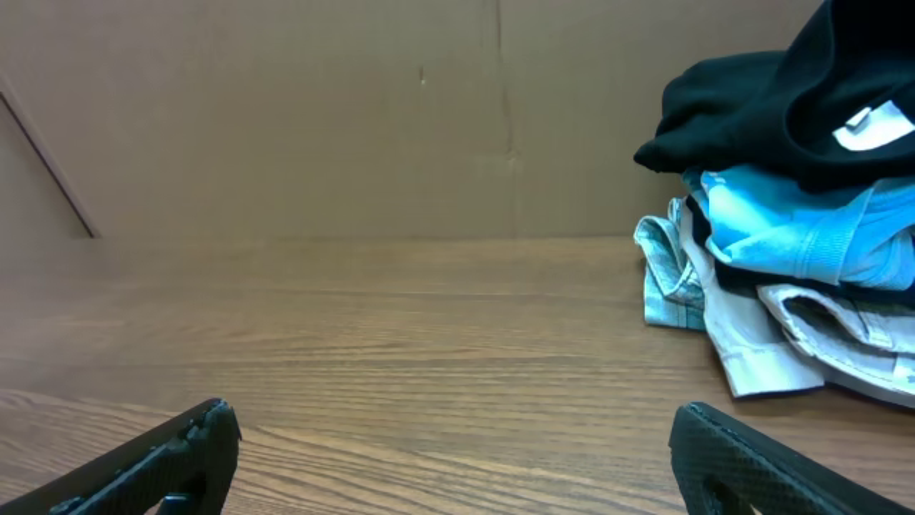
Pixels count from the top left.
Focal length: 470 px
Pointing the fingers straight at the small white tag @ (875, 128) calls for a shift of 10in right and 1in up.
Pointing the fingers straight at the dark cloth @ (758, 106) calls for a shift of 8in right and 1in up.
In the pointing direction, the distance still to close between the jaws and the dark cloth @ (758, 106) is 9in.
The side-to-side move that centers the gripper on the fabric @ (675, 302) is 7in right.
The gripper's remaining advance to be level with the fabric @ (675, 302) is 11in.
The distance from the camera to the small white tag @ (875, 128) is 11in.
